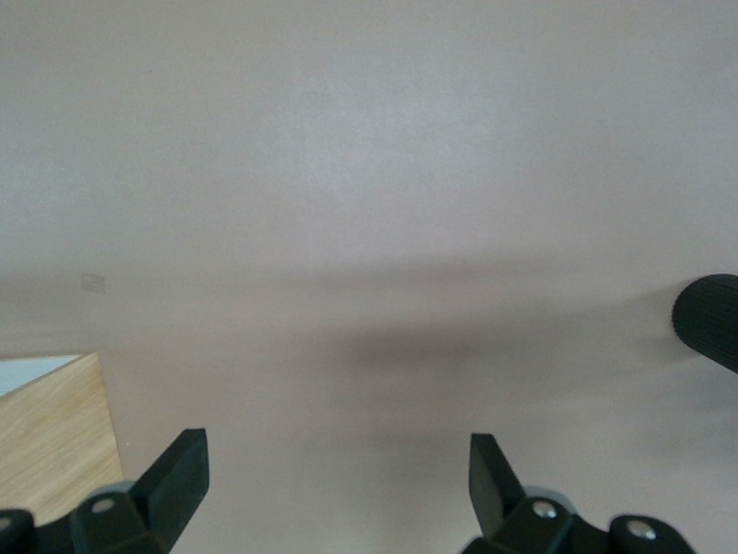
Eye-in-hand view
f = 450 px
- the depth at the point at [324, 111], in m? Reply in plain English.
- The point at [324, 111] sits 0.492 metres from the camera.
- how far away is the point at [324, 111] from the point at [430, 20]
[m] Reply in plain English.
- The point at [324, 111] lies at a distance from the point at [430, 20] of about 0.146 metres.
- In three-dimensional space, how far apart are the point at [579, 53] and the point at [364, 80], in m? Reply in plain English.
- The distance separating the point at [579, 53] and the point at [364, 80] is roughly 0.229 metres.
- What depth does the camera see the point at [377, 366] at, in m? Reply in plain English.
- The depth of the point at [377, 366] is 0.548 metres.
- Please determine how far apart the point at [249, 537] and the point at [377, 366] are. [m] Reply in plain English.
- A straight line from the point at [249, 537] to the point at [377, 366] would be 0.308 metres long.
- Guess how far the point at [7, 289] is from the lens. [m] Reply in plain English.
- The photo places the point at [7, 289] at a depth of 0.554 metres.
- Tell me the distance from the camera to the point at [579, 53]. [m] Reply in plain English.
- The estimated depth of the point at [579, 53] from the camera is 0.467 metres.
